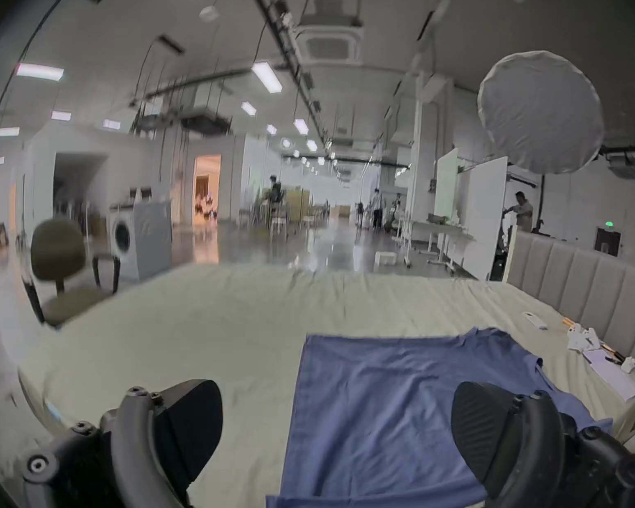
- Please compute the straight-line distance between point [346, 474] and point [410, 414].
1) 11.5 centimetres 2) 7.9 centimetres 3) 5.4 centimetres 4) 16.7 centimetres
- 4
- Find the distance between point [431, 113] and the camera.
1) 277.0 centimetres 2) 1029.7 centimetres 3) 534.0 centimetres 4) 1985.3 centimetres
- 3
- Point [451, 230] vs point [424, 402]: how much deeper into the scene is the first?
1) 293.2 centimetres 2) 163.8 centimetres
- 1
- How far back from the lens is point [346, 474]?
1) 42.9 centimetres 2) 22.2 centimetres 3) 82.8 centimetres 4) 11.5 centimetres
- 2
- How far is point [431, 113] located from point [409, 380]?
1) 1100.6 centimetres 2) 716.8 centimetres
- 2
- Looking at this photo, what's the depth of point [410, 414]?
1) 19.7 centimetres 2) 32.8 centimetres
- 2
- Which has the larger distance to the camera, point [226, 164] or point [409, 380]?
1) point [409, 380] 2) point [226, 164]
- 2
